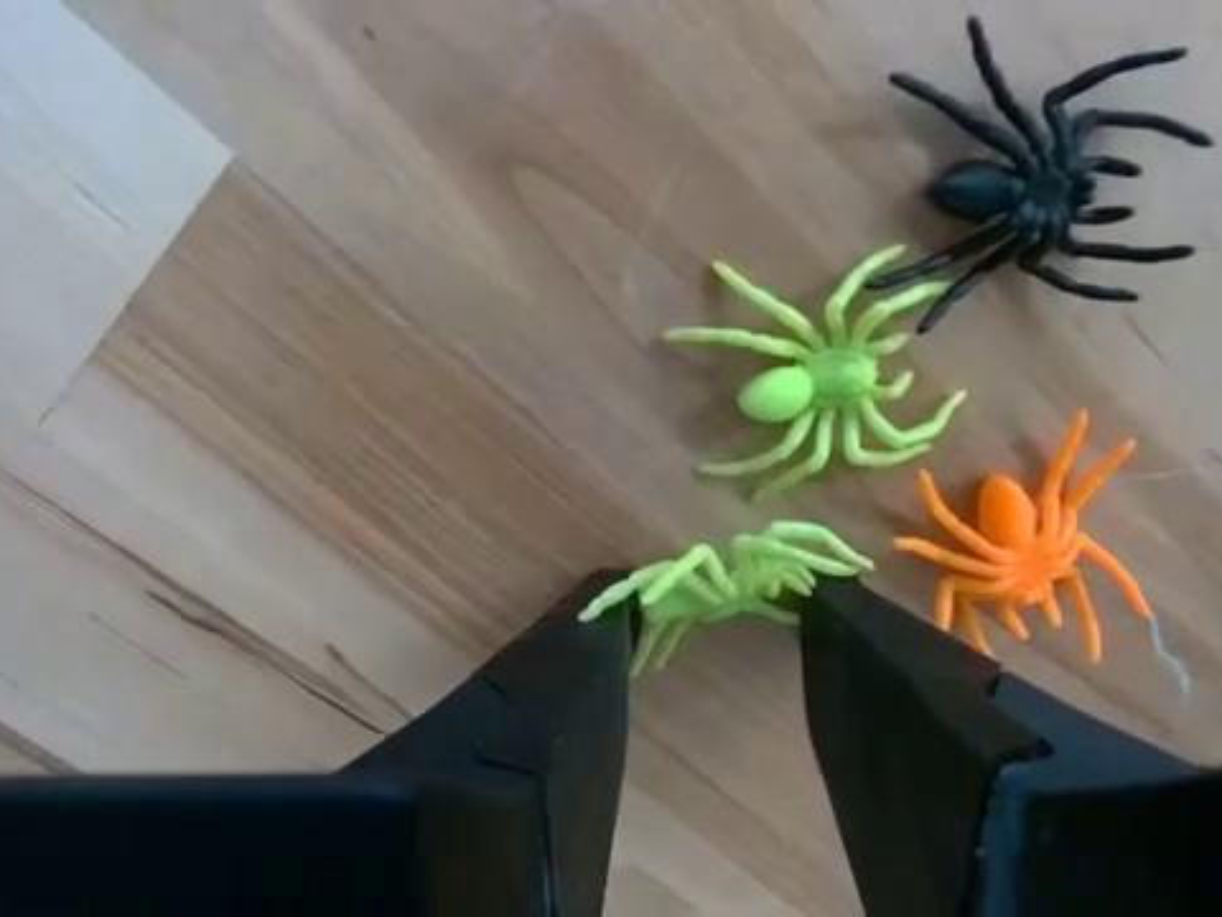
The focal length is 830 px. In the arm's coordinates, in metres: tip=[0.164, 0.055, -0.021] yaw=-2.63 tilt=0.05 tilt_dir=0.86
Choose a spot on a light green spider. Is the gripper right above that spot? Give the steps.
Light green spider: at (724, 574)
Where the gripper would land: (725, 599)
Offset right in the picture ≈ 0.000 m
Offset up in the picture ≈ 0.008 m
Picture right, in the arm's axes = (cos(yaw), sin(yaw)) = (cos(-2.63), sin(-2.63)) = (-0.872, -0.490)
Picture up, in the arm's axes = (-sin(yaw), cos(yaw)) = (0.490, -0.872)
Move = offset right × picture right + offset up × picture up = 0.000 × (-0.872, -0.490) + 0.008 × (0.490, -0.872) = (0.004, -0.007) m
New position = tip + move = (0.164, 0.055) + (0.004, -0.007) = (0.168, 0.048) m
Length of the move = √(0.004² + (-0.007)²) = 0.008 m
Lined up (within 0.02 m)? 0.008 < 0.02, so yes
